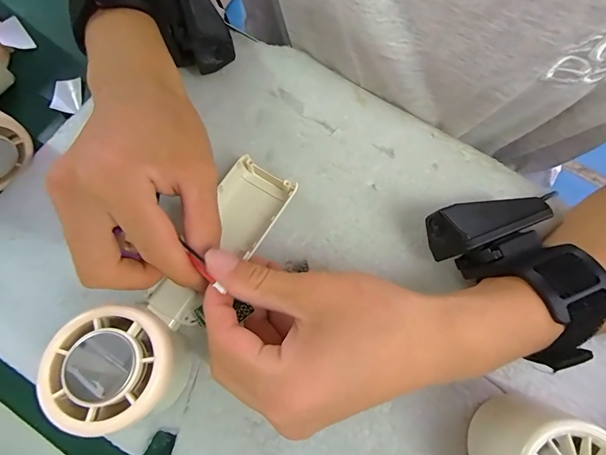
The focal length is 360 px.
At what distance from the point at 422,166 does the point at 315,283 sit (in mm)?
134

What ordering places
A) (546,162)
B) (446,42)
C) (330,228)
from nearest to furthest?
(446,42), (330,228), (546,162)

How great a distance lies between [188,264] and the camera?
0.588 feet

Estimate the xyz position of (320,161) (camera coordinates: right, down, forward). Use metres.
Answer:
(0.013, -0.047, 0.251)

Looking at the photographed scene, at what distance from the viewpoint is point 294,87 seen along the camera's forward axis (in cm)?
26.5

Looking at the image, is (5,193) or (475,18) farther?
(5,193)

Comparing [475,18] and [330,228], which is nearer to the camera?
[475,18]

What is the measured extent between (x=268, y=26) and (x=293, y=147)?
0.13m

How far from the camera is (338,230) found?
23.9cm

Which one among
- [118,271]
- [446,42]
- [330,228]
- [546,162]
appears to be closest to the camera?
[118,271]

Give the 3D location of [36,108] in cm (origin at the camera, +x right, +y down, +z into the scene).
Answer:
(-19.2, -8.6, 26.3)

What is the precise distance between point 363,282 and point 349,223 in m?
0.08

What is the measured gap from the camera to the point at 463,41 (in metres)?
0.19

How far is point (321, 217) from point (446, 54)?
0.12 meters

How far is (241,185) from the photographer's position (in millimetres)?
238

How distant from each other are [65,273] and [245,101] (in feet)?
0.55

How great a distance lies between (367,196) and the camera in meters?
0.24

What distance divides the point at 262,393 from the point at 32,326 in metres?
0.17

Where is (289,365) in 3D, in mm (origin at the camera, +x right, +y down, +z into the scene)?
(-5, 55, 142)

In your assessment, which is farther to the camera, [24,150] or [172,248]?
[24,150]

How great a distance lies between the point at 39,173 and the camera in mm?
248

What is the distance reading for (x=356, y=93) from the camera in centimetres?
26.1

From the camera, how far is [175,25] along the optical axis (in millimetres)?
239
